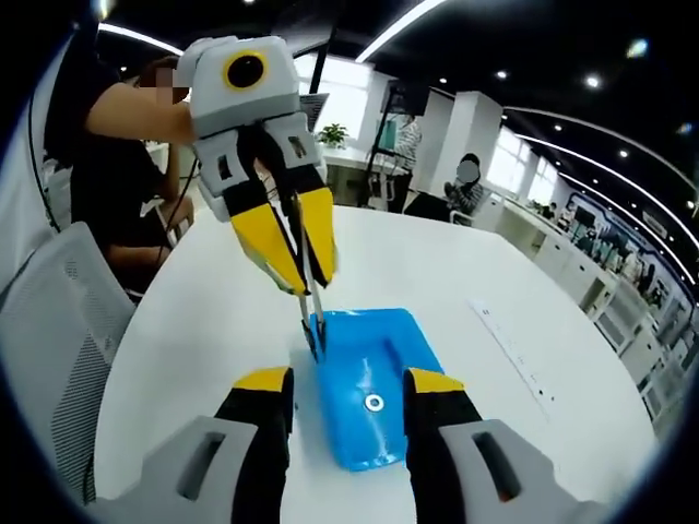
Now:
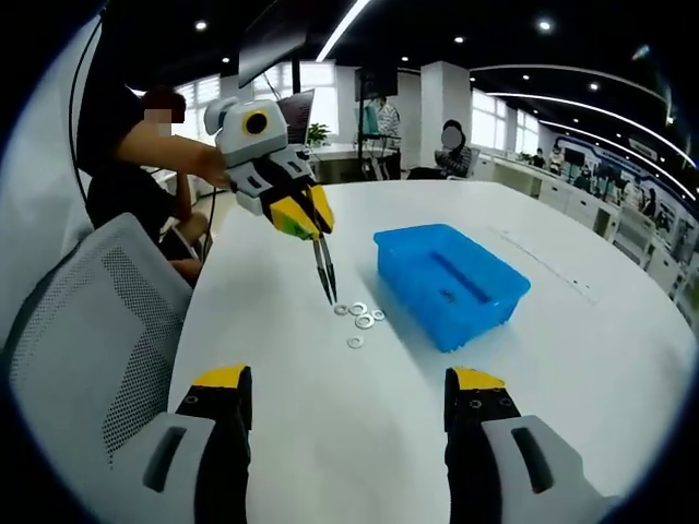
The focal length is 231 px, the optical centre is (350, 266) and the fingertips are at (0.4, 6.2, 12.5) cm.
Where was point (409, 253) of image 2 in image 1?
[353, 339]
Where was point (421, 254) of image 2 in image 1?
[368, 341]
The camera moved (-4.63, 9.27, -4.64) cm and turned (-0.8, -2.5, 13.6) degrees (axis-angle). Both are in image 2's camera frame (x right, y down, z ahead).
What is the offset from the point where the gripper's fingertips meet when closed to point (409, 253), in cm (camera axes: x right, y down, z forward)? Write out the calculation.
Same point in image 1: (353, 339)
Lens distortion: small
Corrected for the turn = (353, 339) rotated by (0.8, 2.5, -13.6) degrees = (380, 332)
Shift in y = 332 - 253 = 79 px
Pixels from centre = 332 - 266 = 66 px
Depth = (focal length * move down - pixels from centre * move ahead) / shift = (231 * 9.27 - 66 * (-4.64)) / 79 = (2141.37 - (-306.24)) / 79 = 2447.61 / 79 = 31.0 cm
Right of the camera = (x - centre x) * depth / focal length = (409 - 350) * 31.0 / 231 = 7.9 cm
Down from the camera = (y - centre y) * depth / focal length = (253 - 266) * 31.0 / 231 = -1.7 cm
Offset = (right, down, depth) - fingertips = (7.9, -1.7, 31.0) - (0.4, 6.2, 12.5) = (7.5, -7.9, 18.5) cm
Between the fingers? no
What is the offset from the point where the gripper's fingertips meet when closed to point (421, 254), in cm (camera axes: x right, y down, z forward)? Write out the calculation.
Same point in image 1: (368, 341)
Lens distortion: small
Corrected for the turn = (368, 341) rotated by (0.8, 2.5, -13.6) degrees = (395, 330)
Shift in y = 330 - 254 = 76 px
Pixels from centre = 330 - 266 = 64 px
Depth = (focal length * move down - pixels from centre * move ahead) / shift = (231 * 9.27 - 64 * (-4.64)) / 76 = (2141.37 - (-296.96)) / 76 = 2438.33 / 76 = 32.1 cm
Right of the camera: about 10.1 cm
Down from the camera: about -1.7 cm
Offset = (right, down, depth) - fingertips = (10.1, -1.7, 32.1) - (0.4, 6.2, 12.5) = (9.7, -7.9, 19.6) cm
Between the fingers? no
